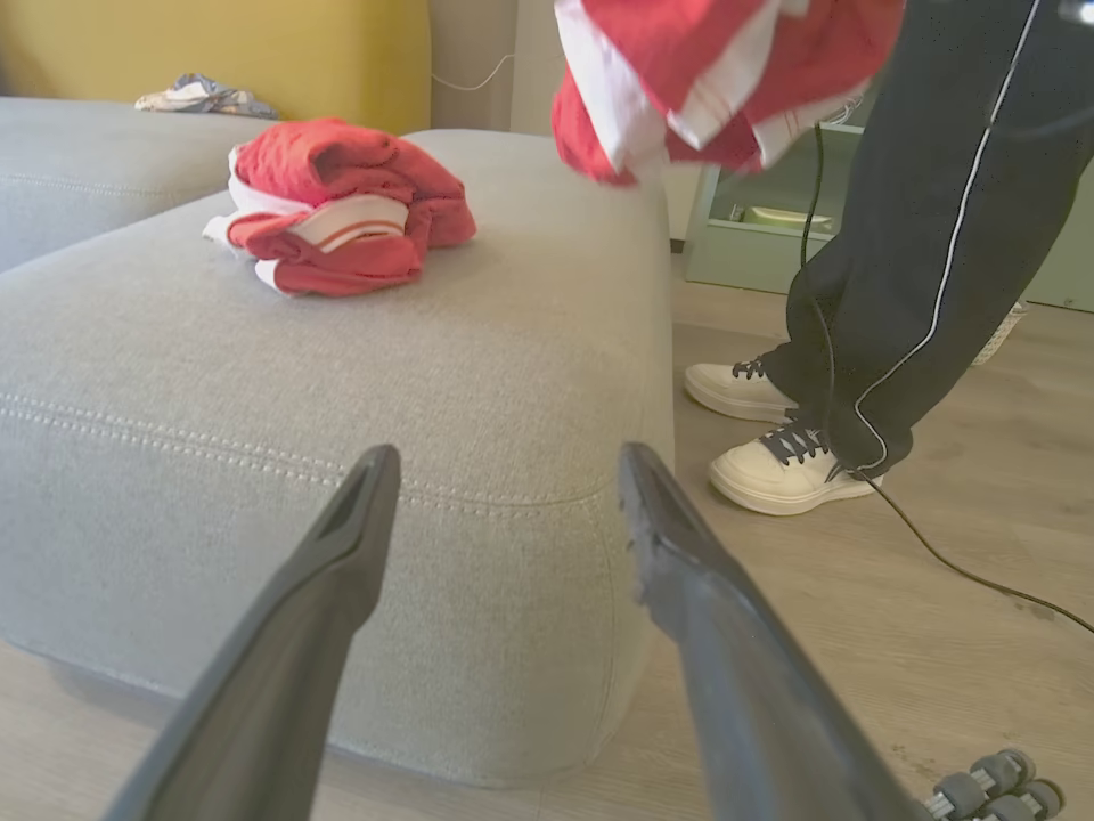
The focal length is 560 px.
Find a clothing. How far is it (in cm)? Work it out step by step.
Pixel: (349, 201)
Edges: (318, 292), (374, 130)
Size in the image = √((374 - 318)² + (292 - 130)²) = 171 px
Real size ≈ 10.9 cm
Depth = focal length × real size / size in the image = 560 × 10.9 / 171 = 35.7 cm
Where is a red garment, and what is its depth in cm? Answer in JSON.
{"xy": [739, 70], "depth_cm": 21.2}
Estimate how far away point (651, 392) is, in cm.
38.9
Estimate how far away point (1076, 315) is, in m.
1.636
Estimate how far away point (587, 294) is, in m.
0.440
